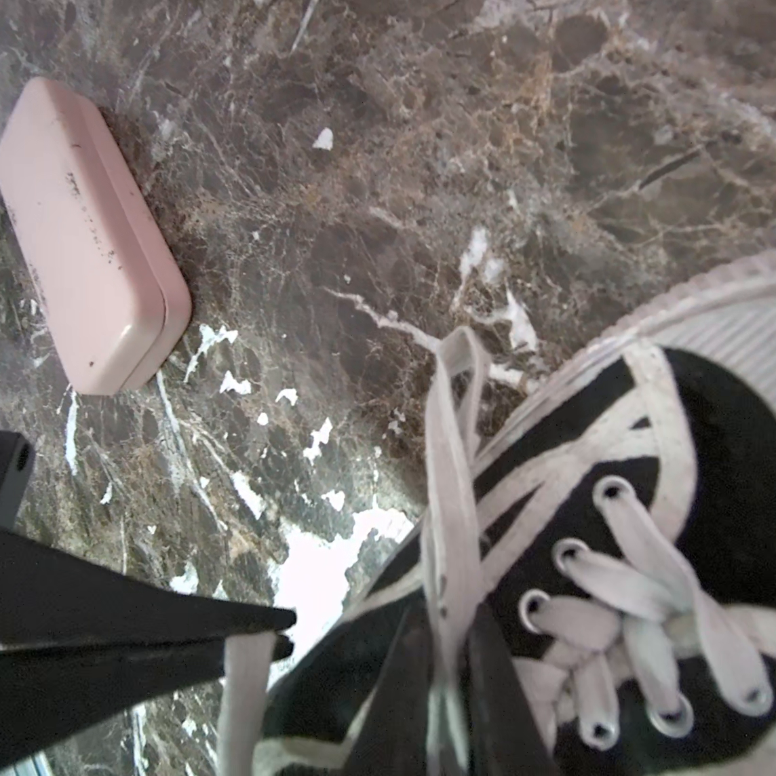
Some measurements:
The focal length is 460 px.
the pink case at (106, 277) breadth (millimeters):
73
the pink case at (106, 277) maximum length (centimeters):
16
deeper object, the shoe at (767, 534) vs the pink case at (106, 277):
pink case
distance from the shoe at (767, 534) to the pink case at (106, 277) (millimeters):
262
